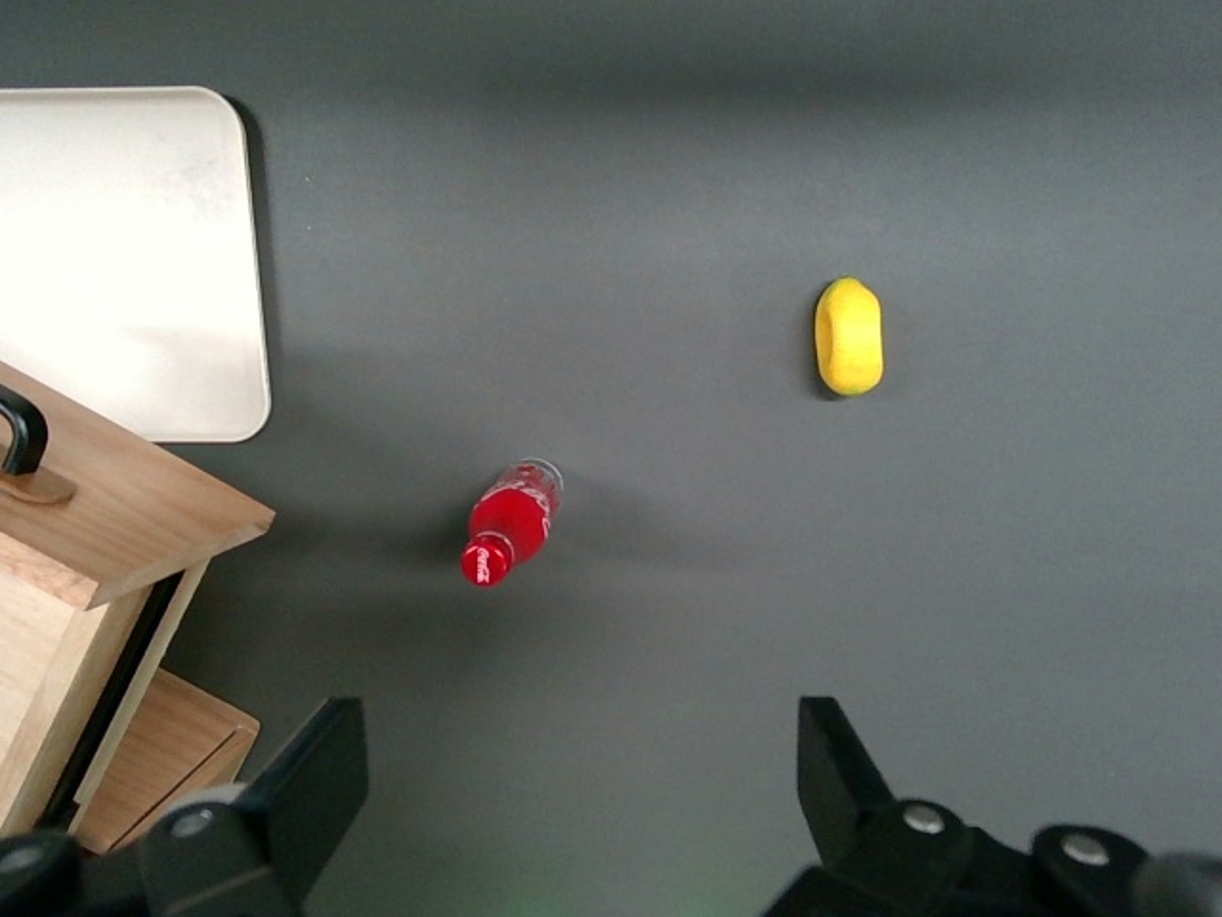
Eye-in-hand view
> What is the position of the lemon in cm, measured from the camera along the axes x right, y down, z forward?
[16.6, -8.8, 52.8]
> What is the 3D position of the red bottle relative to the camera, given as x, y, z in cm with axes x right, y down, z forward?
[-6.8, 4.0, 46.1]
